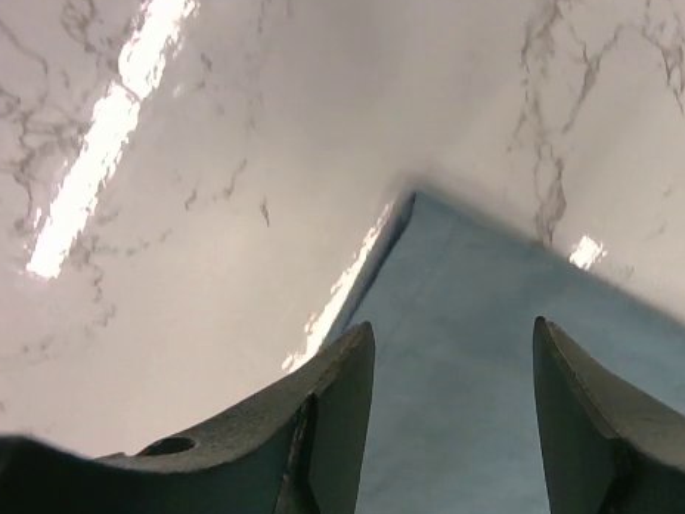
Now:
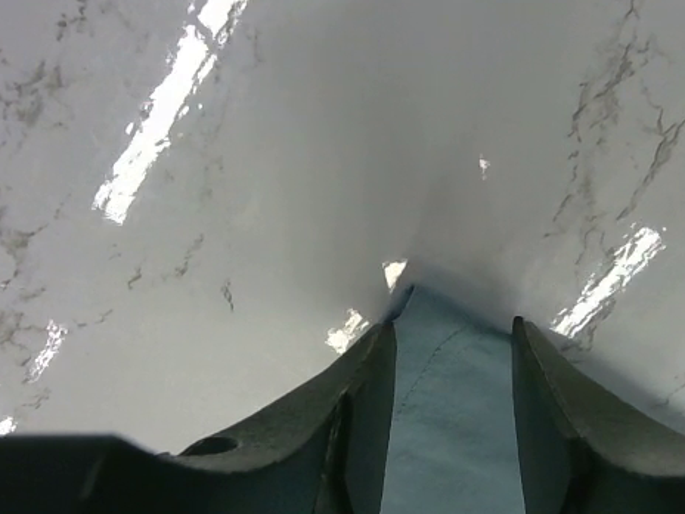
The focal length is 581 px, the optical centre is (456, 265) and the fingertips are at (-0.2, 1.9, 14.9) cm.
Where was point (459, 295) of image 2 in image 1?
[449, 202]
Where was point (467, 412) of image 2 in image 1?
[464, 309]
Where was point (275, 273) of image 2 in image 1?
[303, 189]
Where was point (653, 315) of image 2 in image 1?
[596, 214]
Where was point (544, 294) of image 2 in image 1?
[512, 198]
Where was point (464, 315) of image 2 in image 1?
[454, 219]
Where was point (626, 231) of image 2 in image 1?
[569, 143]
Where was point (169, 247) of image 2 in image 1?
[218, 171]
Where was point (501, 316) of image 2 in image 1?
[482, 219]
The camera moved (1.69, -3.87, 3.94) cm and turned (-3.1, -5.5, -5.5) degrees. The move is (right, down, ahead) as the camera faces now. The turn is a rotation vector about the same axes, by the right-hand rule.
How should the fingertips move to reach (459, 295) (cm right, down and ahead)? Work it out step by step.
In image 1: (449, 202)
Lens distortion: small
Corrected for the turn = (449, 202) rotated by (3.1, 5.5, 5.5) degrees = (513, 172)
Shift in y = 172 - 295 = -123 px
Pixels from centre = 172 - 265 = -93 px
Depth = (focal length · move down - pixels from centre · move ahead) / shift = (581 · (-3.87) - (-93) · 3.94) / (-123) = (-2248.47 - (-366.42)) / (-123) = -1882.05 / (-123) = 15.3 cm
Right of the camera = (x - centre x) · depth / focal length = (459 - 456) · 15.3 / 581 = 0.1 cm
Down from the camera = (y - centre y) · depth / focal length = (295 - 265) · 15.3 / 581 = 0.8 cm
From the fingertips = (right, down, depth) - fingertips = (0.1, 0.8, 15.3) - (-0.2, 1.9, 14.9) = (0.3, -1.1, 0.4) cm
Between the fingers? maybe
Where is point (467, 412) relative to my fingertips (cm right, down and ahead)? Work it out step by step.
In image 1: (464, 309)
Lens distortion: small
Corrected for the turn = (464, 309) rotated by (3.1, 5.5, 5.5) degrees = (517, 281)
Shift in y = 281 - 412 = -131 px
Pixels from centre = 281 - 265 = 16 px
Depth = (focal length · move down - pixels from centre · move ahead) / shift = (581 · (-3.87) - 16 · 3.94) / (-131) = (-2248.47 - 63.04) / (-131) = -2311.51 / (-131) = 17.6 cm
Right of the camera = (x - centre x) · depth / focal length = (467 - 456) · 17.6 / 581 = 0.3 cm
Down from the camera = (y - centre y) · depth / focal length = (412 - 265) · 17.6 / 581 = 4.5 cm
From the fingertips = (right, down, depth) - fingertips = (0.3, 4.5, 17.6) - (-0.2, 1.9, 14.9) = (0.5, 2.6, 2.7) cm
Between the fingers? no
